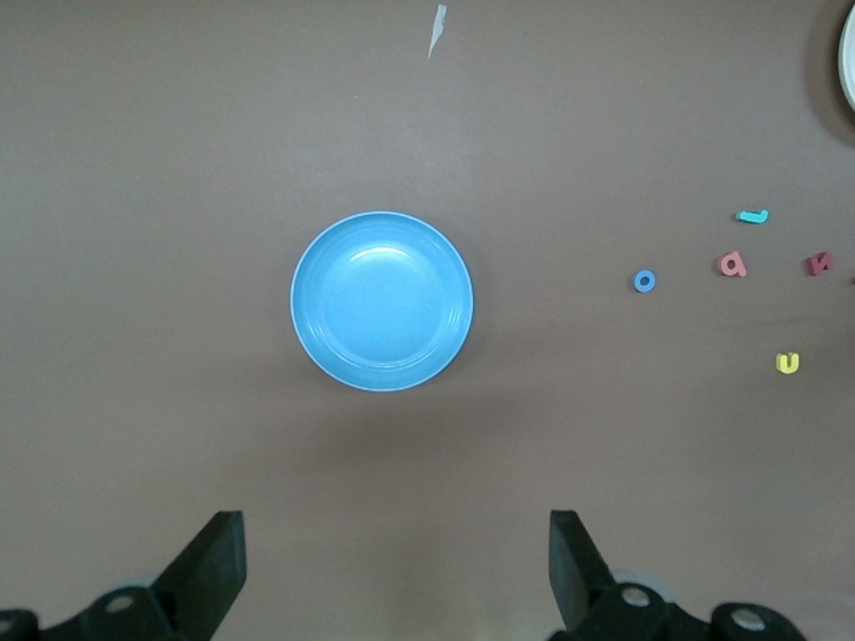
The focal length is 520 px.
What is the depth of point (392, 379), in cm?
57.8
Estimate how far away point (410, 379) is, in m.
0.58
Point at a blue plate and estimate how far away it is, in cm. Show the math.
Position in the image: (384, 301)
Endpoints: (290, 301), (473, 301)
Size in pixels = 473 − 290 = 183 px
Actual size ≈ 19.8 cm
Distance = focal length × actual size / size in pixels = 520 × 19.8 / 183 = 56.3 cm
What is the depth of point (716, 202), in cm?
58.9
